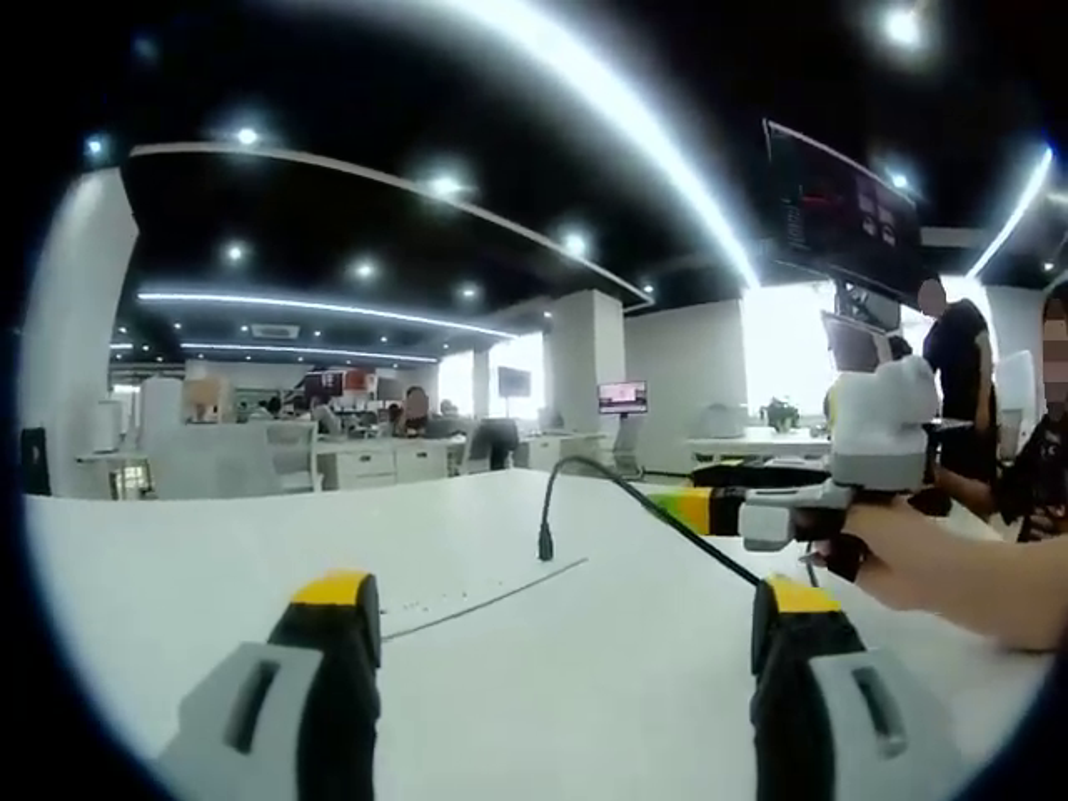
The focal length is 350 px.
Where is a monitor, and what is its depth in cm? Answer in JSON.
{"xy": [628, 396], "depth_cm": 409.2}
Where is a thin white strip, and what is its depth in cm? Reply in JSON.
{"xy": [406, 184], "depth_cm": 203.3}
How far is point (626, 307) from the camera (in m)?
5.28
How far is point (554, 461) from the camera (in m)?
3.25
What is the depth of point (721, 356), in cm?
453.5
